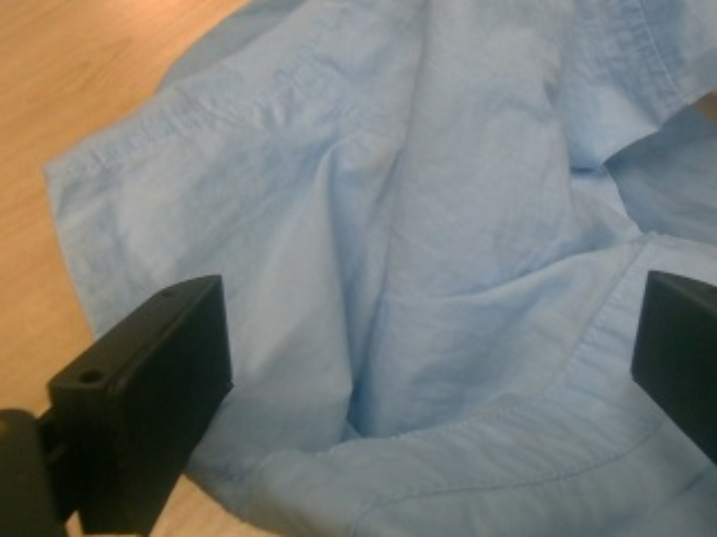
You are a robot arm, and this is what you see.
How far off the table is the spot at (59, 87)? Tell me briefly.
Measured up from the table, the spot at (59, 87) is at 0.0 cm.
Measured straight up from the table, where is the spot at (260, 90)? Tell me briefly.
Measured up from the table, the spot at (260, 90) is at 2.0 cm.
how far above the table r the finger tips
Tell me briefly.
The tool tip's height over the table is 5.3 cm.
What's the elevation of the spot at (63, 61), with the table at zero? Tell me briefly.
Relative to the table, the height of the spot at (63, 61) is 0.0 cm.
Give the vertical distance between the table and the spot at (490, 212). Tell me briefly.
The spot at (490, 212) is 2.1 cm above the table.
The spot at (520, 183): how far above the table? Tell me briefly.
Relative to the table, the height of the spot at (520, 183) is 2.3 cm.
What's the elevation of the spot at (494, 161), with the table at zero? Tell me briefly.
Measured up from the table, the spot at (494, 161) is at 2.6 cm.
